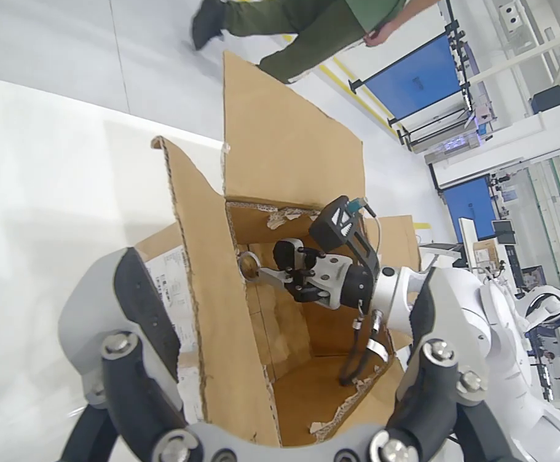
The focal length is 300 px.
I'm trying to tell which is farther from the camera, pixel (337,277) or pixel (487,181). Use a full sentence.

Of pixel (337,277) and pixel (487,181), the one with the larger depth is pixel (487,181).

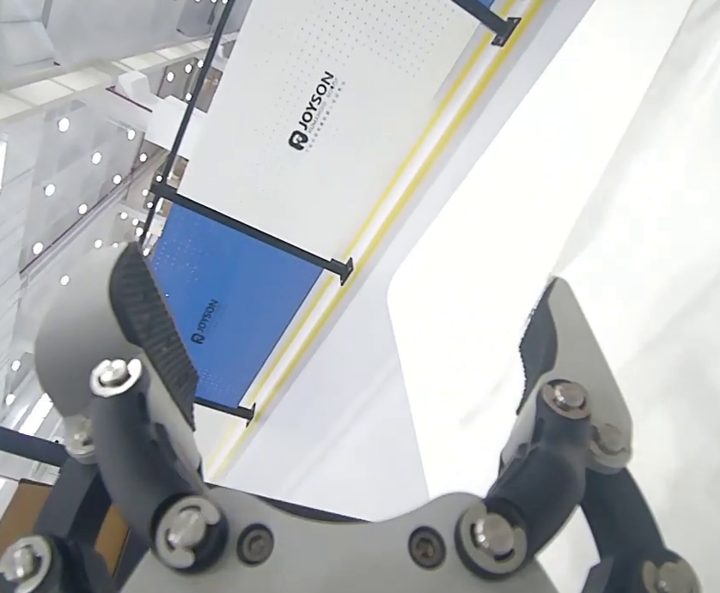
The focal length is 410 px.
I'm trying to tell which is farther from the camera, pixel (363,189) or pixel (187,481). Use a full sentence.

Of pixel (363,189) and pixel (187,481), the one with the larger depth is pixel (363,189).

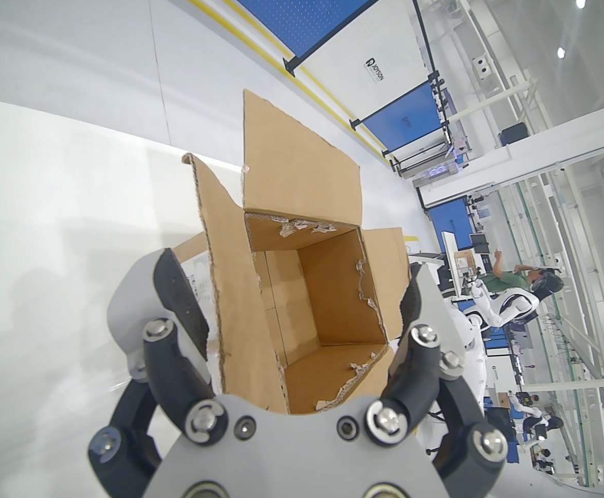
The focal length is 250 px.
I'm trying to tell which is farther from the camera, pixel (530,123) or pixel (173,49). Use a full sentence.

Of pixel (530,123) and pixel (173,49), the one with the larger depth is pixel (530,123).

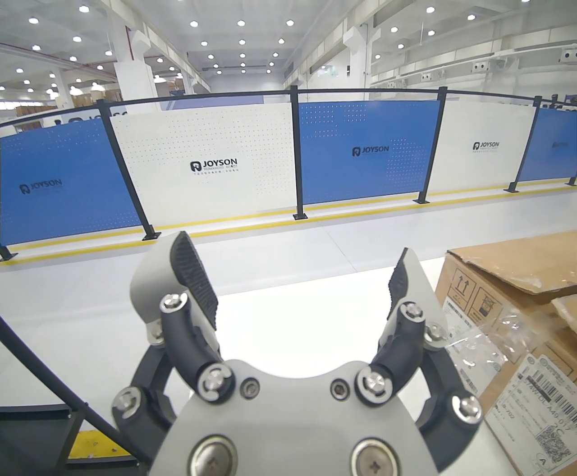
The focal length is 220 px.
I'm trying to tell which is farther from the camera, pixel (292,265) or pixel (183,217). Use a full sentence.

Of pixel (292,265) and pixel (183,217), the one with the larger depth is pixel (183,217).

